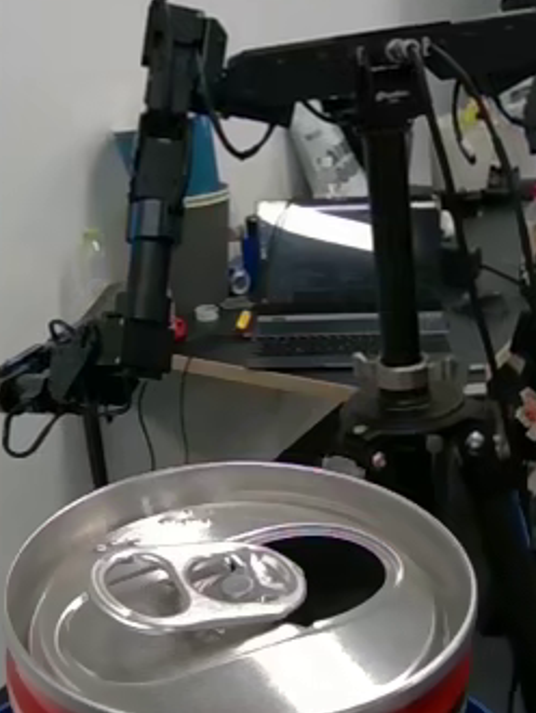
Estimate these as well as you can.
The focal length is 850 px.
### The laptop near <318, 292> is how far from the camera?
The distance from the camera to the laptop near <318, 292> is 170.1 cm.

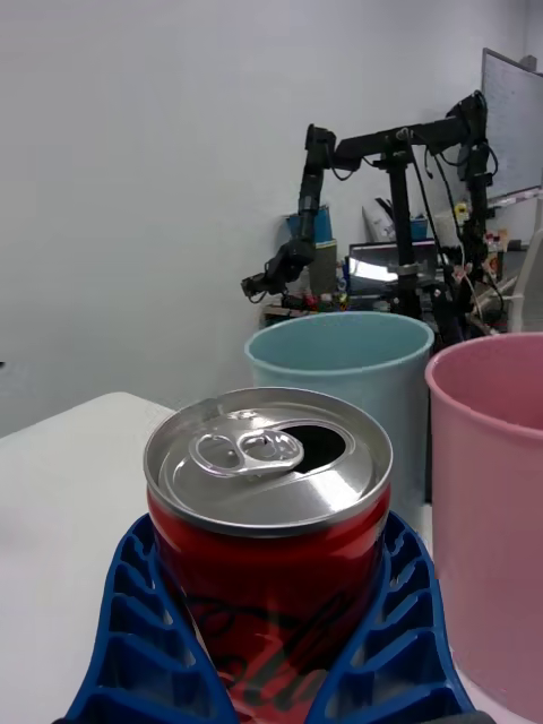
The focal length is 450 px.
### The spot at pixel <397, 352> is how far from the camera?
The distance from the camera to the spot at pixel <397, 352> is 43.5 cm.

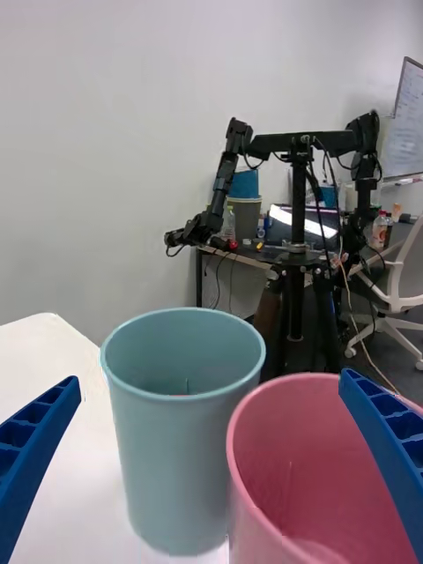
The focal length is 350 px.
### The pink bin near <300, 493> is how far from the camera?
The distance from the camera to the pink bin near <300, 493> is 33.9 cm.

